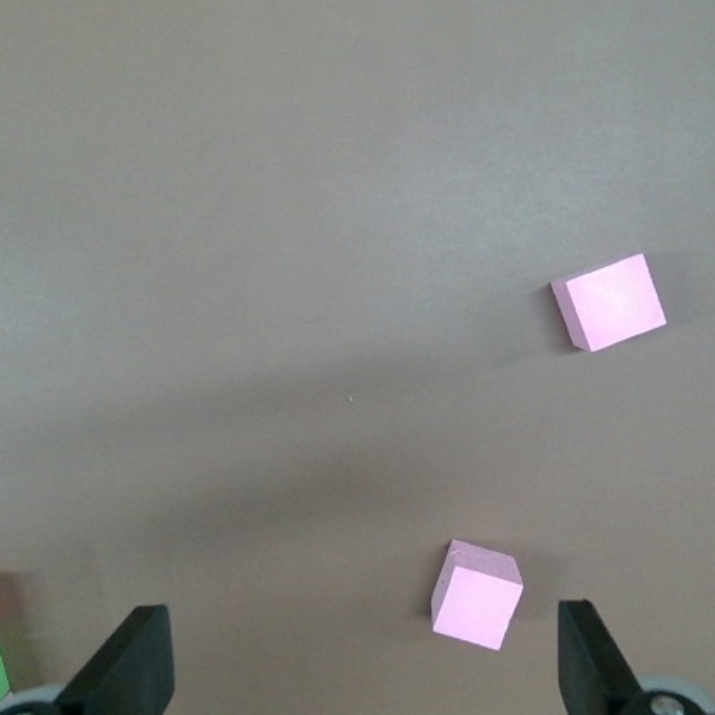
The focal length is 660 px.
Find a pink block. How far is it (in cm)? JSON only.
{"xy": [479, 588], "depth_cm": 54.0}
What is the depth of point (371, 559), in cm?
60.1
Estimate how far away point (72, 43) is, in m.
0.546
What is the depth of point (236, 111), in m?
0.551
